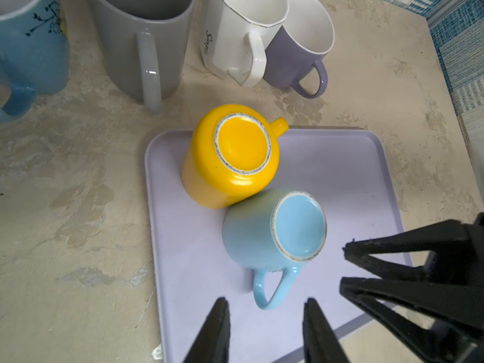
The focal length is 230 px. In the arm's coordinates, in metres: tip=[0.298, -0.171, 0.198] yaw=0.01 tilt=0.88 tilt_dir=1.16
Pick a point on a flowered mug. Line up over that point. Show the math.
Flowered mug: at (10, 47)
Spot straight below the gripper: (197, 280)
Gap right in the image ≈ -0.149 m
Gap up in the image ≈ 0.146 m
Image right, in the arm's axes = (cos(yaw), sin(yaw)) = (cos(0.01), sin(0.01)) = (1.000, 0.010)
Image up, in the arm's axes = (-sin(yaw), cos(yaw)) = (-0.010, 1.000)
Move = gap right × image right + gap up × image up = -0.149 × (1.000, 0.010) + 0.146 × (-0.010, 1.000) = (-0.150, 0.145) m
Target = tip + move = (0.298, -0.171) + (-0.150, 0.145) = (0.148, -0.026) m
Distance to move = √((-0.150)² + 0.145²) = 0.209 m
Already lined up (within 0.02 m)? 0.209 ≥ 0.02, so no
